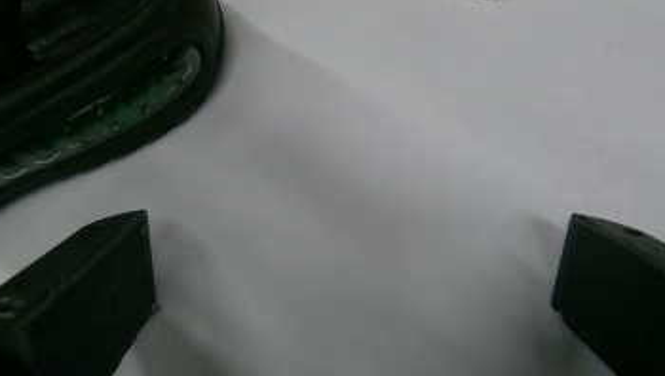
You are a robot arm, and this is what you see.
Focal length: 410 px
> Estimate the distance from the camera to the surface at (x=645, y=40).
(A) 8.3cm
(B) 25.4cm
(C) 14.5cm
(C) 14.5cm
> Depth to the surface at (x=466, y=251), please.
(A) 6.9cm
(B) 4.2cm
(C) 2.6cm
(D) 11.2cm
(D) 11.2cm
> Given 30cm, is the surface at (x=109, y=143) nearer the camera than that?
(A) No
(B) Yes
(B) Yes
> For this image, determine the depth of the surface at (x=529, y=268).
(A) 7.3cm
(B) 11.1cm
(B) 11.1cm
